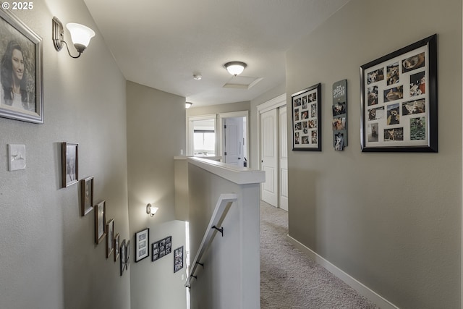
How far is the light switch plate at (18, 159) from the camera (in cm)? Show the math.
Opposite edges: (16, 144), (16, 170)
True size ≈ 12.1 cm
Size in pixels = 170 - 144 = 26 px
Focal length ≈ 230 px
Distance = focal length * true size / size in pixels = 230 * 12.1 / 26 = 107.0 cm
